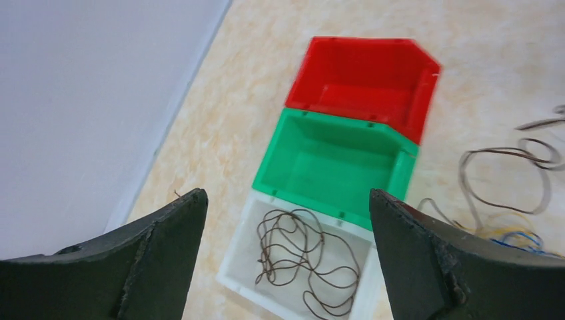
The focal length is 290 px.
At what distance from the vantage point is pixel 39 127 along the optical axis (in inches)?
16.73

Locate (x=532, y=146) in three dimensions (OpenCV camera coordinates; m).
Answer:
(0.294, -0.016, 0.341)

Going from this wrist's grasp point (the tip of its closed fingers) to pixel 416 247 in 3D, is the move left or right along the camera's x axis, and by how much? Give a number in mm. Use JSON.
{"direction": "right", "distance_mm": 42}

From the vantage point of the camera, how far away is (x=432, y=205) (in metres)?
0.360

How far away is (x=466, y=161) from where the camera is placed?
0.362 meters

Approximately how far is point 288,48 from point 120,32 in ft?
0.966

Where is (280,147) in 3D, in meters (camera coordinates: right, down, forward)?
(-0.009, -0.018, 0.397)

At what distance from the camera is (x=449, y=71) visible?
409 mm

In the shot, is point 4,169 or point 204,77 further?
point 204,77

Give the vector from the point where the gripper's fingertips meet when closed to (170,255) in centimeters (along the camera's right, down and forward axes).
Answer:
(-4.2, 1.5, -4.6)

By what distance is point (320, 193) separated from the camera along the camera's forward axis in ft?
1.364

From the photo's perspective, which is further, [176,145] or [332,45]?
[176,145]

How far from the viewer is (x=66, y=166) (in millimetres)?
468

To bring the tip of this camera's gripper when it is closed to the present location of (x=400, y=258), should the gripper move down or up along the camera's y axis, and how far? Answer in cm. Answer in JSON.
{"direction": "down", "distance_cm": 1.7}

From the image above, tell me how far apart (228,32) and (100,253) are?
0.632 metres

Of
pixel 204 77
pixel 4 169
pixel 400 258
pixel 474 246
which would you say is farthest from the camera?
pixel 204 77

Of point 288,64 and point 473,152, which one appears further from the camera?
point 288,64

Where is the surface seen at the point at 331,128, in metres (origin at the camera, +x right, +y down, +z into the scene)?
(0.058, -0.042, 0.380)

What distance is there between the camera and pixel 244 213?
0.365m

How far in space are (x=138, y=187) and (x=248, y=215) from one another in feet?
1.049

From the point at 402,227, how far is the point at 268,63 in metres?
0.493

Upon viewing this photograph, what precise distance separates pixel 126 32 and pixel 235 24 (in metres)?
0.219

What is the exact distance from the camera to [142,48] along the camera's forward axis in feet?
1.749

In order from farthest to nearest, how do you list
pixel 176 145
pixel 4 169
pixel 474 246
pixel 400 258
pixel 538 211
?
pixel 176 145 → pixel 4 169 → pixel 538 211 → pixel 400 258 → pixel 474 246

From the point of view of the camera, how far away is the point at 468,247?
0.075 meters

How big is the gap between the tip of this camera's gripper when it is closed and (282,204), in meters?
0.204

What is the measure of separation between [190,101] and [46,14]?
251 mm
